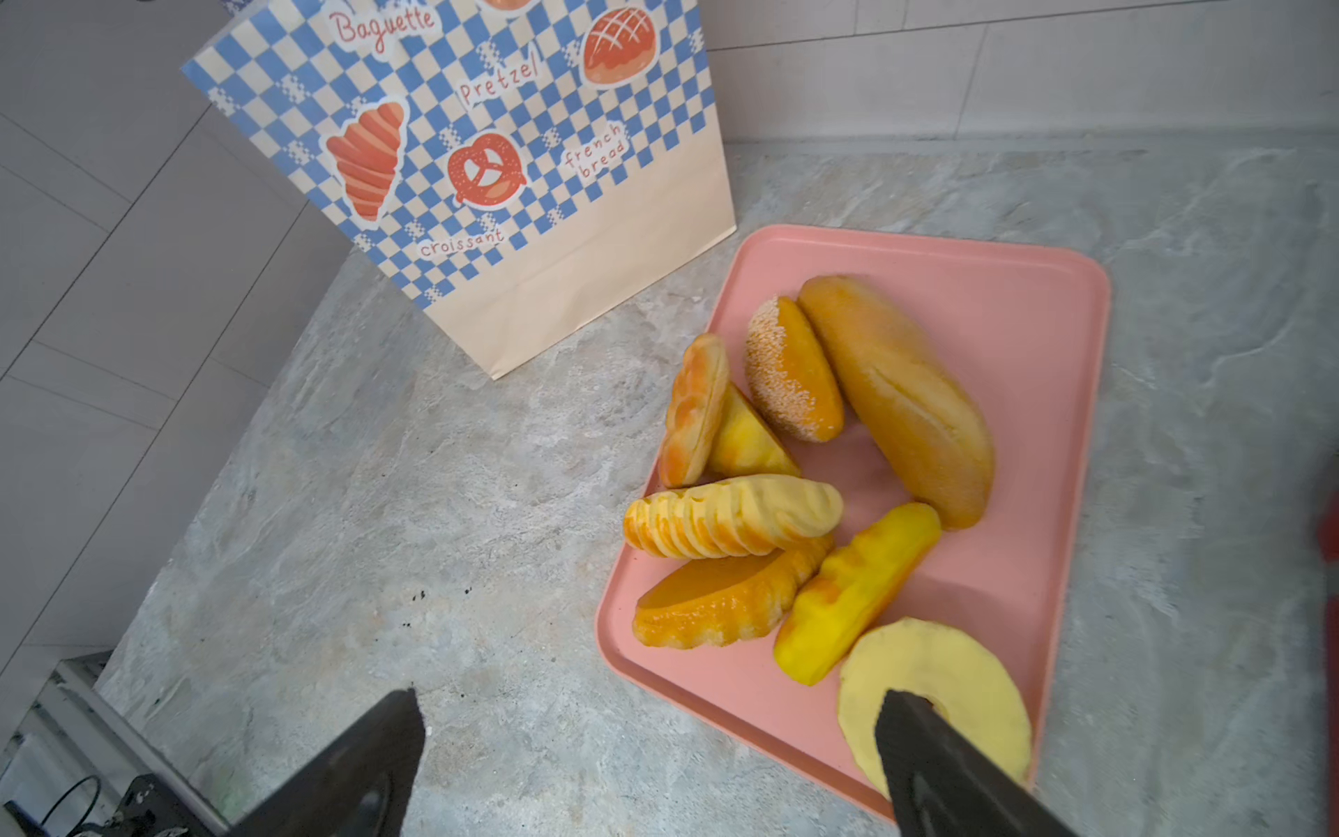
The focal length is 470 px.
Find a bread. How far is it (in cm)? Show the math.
Position in the image: (923, 420)
Endpoints: (827, 276), (984, 512)
Span in pixels = sqrt((984 - 827)**2 + (512 - 276)**2) = 283 px
True span ~ 18.1 cm
Distance from the camera = focal length * true span / span in pixels = 470 * 18.1 / 283 = 30.1 cm
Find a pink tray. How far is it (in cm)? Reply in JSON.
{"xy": [1011, 306], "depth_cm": 34.7}
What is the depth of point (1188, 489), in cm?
28.3
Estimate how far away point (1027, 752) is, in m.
0.23
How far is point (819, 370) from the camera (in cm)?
32.0
